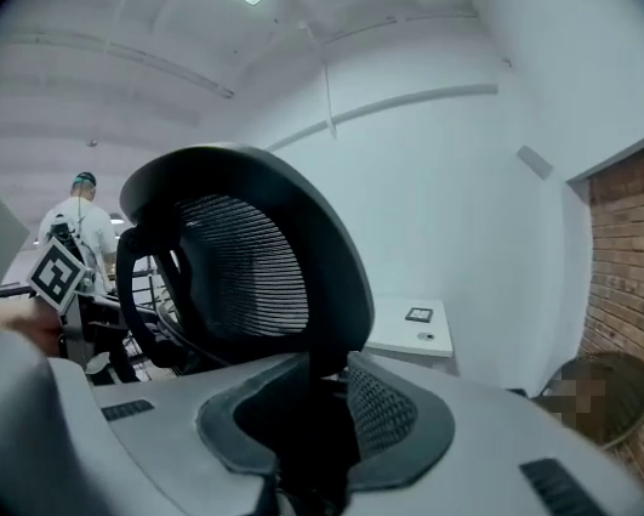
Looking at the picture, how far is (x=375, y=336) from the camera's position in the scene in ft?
2.25

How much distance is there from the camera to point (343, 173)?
4.251 ft

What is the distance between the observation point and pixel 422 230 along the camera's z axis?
41.67 inches

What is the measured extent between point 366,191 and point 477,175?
723 mm

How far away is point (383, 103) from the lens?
1.06 meters

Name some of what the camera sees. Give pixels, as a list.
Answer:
- backrest [243, 270]

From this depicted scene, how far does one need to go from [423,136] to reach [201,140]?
3203 millimetres

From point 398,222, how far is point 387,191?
226 millimetres

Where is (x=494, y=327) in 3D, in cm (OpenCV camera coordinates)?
(109.2, 43.6, 85.0)

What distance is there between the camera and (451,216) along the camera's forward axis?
0.96m

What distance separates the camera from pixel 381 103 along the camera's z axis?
1068mm

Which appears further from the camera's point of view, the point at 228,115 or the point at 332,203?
the point at 228,115

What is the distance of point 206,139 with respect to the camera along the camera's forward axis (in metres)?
2.33

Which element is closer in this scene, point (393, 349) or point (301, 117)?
point (393, 349)

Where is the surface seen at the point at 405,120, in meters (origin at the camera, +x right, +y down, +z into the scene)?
(0.563, -0.945, 1.019)

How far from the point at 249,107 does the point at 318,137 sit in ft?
4.08

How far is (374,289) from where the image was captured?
4.137ft

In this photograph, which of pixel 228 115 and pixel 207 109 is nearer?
pixel 228 115
